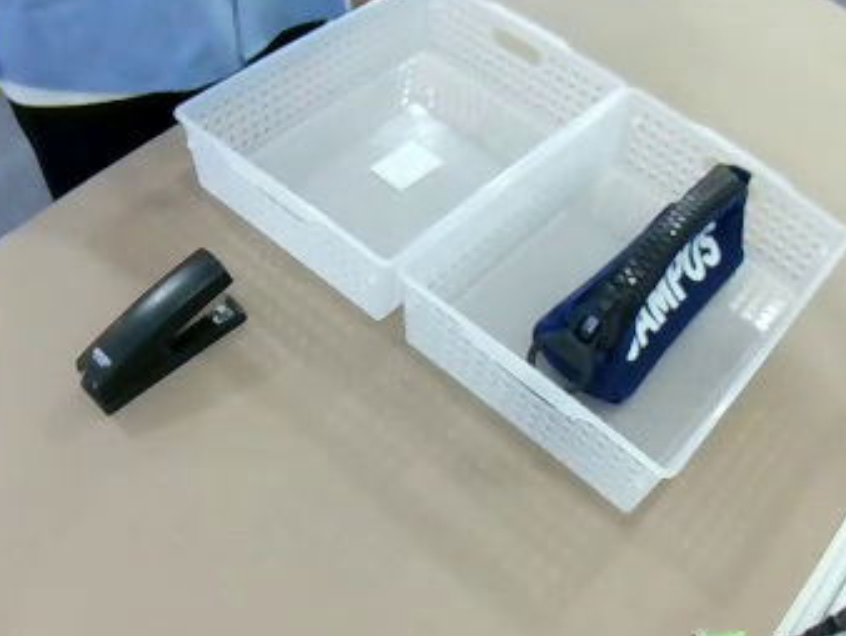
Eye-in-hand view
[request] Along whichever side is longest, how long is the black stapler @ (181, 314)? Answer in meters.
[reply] roughly 0.115 meters
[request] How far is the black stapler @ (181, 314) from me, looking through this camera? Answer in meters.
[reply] roughly 0.566 meters
